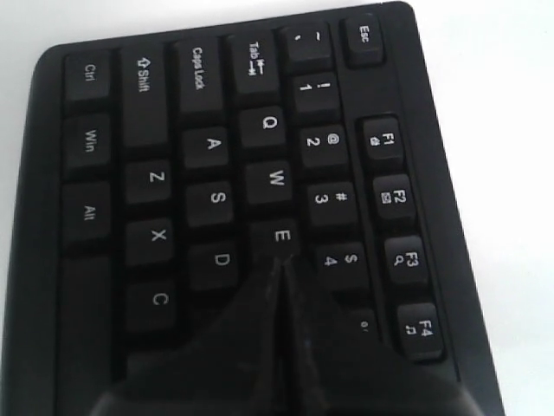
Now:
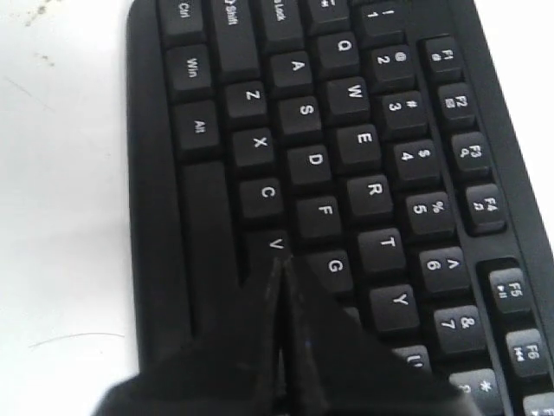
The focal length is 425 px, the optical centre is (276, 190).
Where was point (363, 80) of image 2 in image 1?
[287, 164]
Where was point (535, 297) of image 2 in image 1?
out of view
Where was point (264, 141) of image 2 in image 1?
[163, 234]
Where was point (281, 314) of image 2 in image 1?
on the gripper
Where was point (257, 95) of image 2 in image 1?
[162, 177]
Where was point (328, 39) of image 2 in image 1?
[252, 114]
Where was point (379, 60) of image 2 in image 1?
[308, 142]
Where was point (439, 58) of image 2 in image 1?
[378, 143]
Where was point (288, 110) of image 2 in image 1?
[196, 197]
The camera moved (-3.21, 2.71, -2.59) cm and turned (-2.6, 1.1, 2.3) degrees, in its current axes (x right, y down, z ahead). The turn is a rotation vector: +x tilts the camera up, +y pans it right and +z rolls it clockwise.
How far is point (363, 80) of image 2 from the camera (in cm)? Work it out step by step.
Same point in image 1: (287, 164)
Lens distortion: small
Corrected for the turn = (287, 164) rotated by (2.6, -1.1, -2.3) degrees = (277, 144)
Parallax in x = 277 - 363 = -86 px
Pixels from centre = 277 - 276 = 1 px
Depth = (focal length * move right - pixels from centre * move ahead) / parallax = (425 * (-3.21) - 1 * (-2.59)) / (-86) = (-1364.25 - (-2.59)) / (-86) = -1361.66 / (-86) = 15.8 cm
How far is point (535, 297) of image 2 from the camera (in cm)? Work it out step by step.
Same point in image 1: out of view, so can't triangulate
Estimated depth ≈ 14.2 cm
